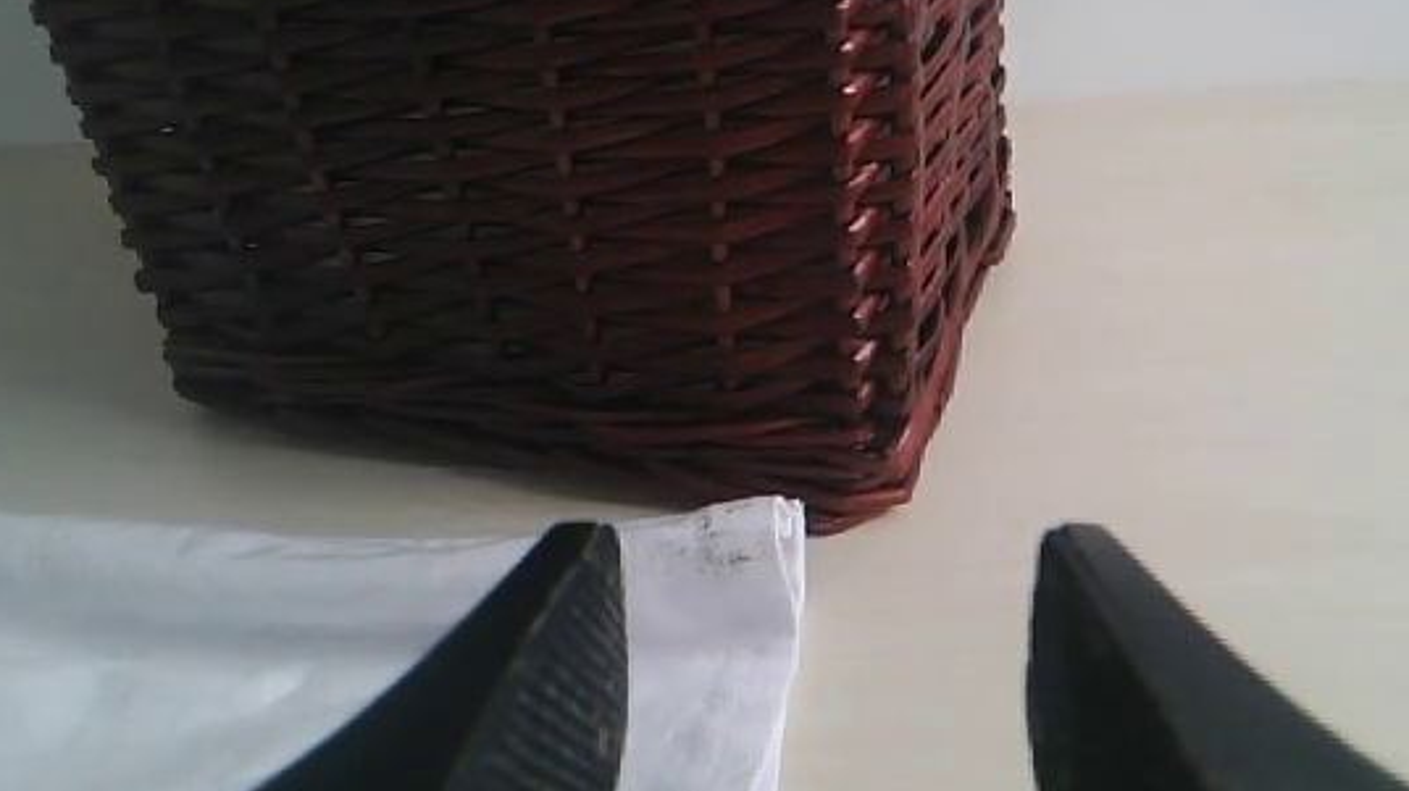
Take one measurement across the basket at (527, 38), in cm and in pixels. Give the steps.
Physical span ~ 31.1 cm
Opposite edges: (77, 103), (1000, 103)
Span in the image = 1000 - 77 = 923 px
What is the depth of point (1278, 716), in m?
0.085
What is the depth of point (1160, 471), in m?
0.424
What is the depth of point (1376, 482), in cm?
41.4
